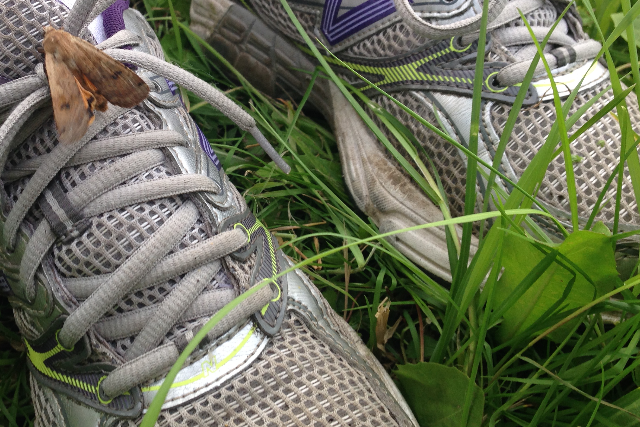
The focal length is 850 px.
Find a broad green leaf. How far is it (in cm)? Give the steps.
Pixel: (553, 280)
Edges: (494, 306), (613, 250)
Span in the image = sqrt((613 - 494)**2 + (306 - 250)**2) = 132 px
Physical span ~ 4.9 cm
Distance from the camera = focal length * physical span / span in the image = 850 * 4.9 / 132 = 31.6 cm
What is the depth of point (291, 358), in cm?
31.9
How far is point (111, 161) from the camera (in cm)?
33.1
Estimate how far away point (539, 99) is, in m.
0.374
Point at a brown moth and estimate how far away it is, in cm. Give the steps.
Pixel: (85, 83)
Edges: (44, 27), (127, 109)
Span in the image = sqrt((127 - 44)**2 + (109 - 27)**2) = 117 px
Physical span ~ 4.0 cm
Distance from the camera = focal length * physical span / span in the image = 850 * 4.0 / 117 = 29.1 cm
